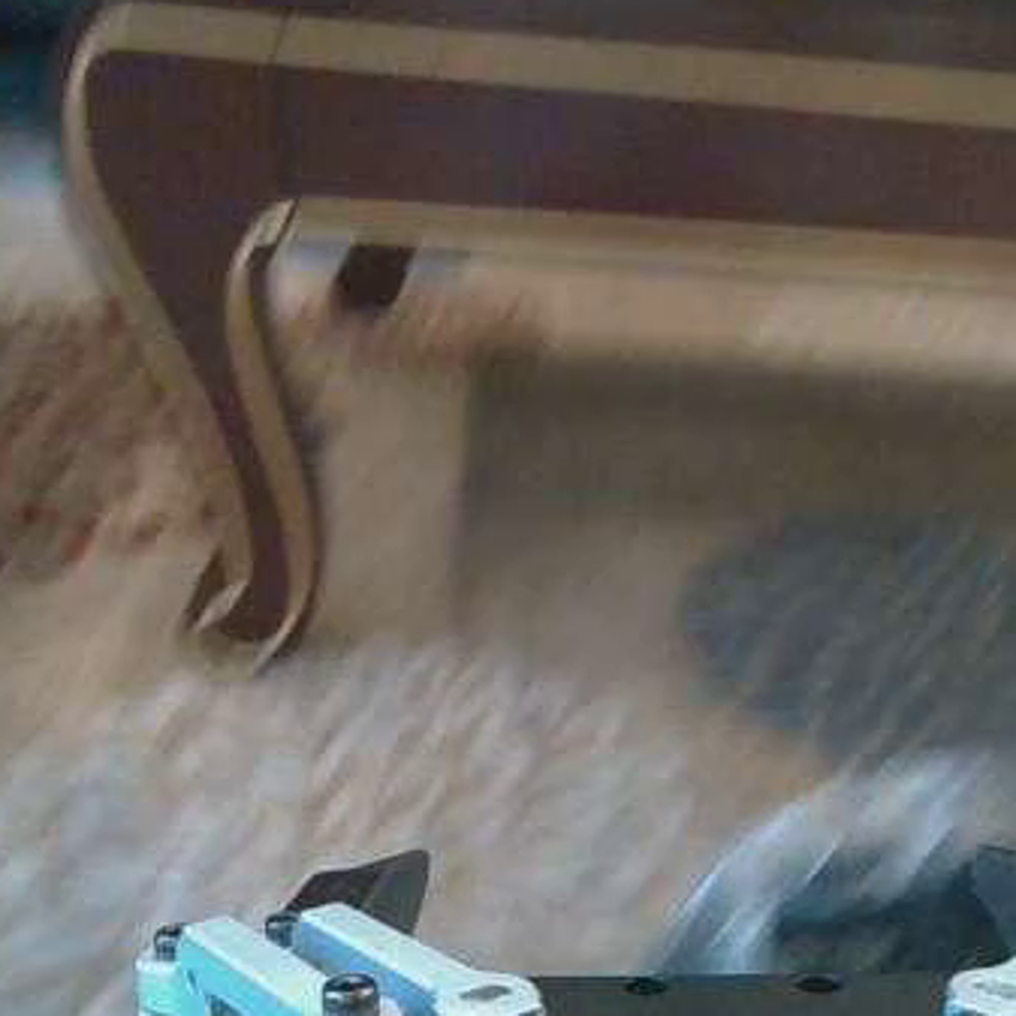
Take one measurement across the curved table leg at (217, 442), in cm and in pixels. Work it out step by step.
Physical size: about 39.6 cm
Edge pixels: (155, 36), (251, 662)
Size in the image = sqrt((251 - 155)^2 + (662 - 36)^2) = 633 px
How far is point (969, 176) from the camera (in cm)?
68.4
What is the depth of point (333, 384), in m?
1.242
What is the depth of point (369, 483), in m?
1.068
